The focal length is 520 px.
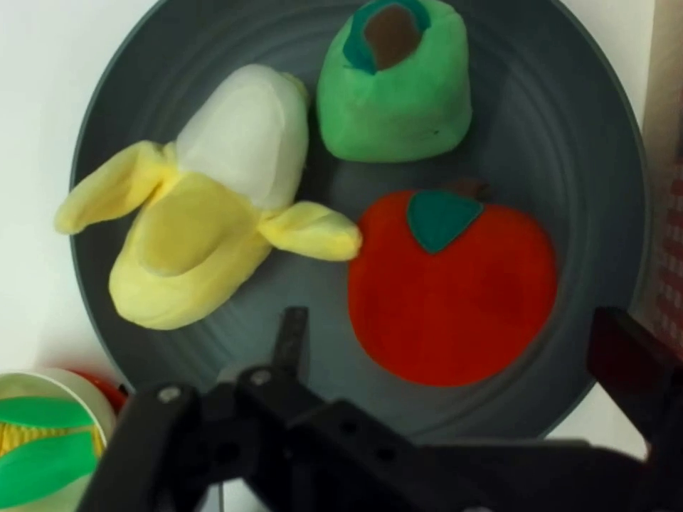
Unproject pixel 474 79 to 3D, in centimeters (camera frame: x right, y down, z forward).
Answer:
(6.1, -8.2, 24.1)

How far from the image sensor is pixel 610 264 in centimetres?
23.3

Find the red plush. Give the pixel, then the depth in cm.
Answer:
(450, 306), 18.5 cm

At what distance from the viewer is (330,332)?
0.883 ft

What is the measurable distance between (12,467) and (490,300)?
22.1cm

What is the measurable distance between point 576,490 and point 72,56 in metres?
0.28

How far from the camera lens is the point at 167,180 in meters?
0.20

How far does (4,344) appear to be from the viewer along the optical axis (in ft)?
0.96

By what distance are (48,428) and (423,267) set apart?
0.19 meters

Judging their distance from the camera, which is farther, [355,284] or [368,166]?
[368,166]

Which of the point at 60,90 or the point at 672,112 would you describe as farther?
the point at 60,90

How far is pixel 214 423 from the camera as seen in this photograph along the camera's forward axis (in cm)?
11.1

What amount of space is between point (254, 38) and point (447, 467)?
0.22 meters

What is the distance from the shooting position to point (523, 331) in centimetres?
19.6

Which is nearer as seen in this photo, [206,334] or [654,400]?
[654,400]

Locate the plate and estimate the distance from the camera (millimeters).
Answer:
(564,143), 237 millimeters

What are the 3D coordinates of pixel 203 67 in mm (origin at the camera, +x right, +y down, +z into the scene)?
(-64, -88, 243)

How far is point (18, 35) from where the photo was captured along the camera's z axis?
0.867 ft

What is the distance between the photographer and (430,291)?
0.613ft
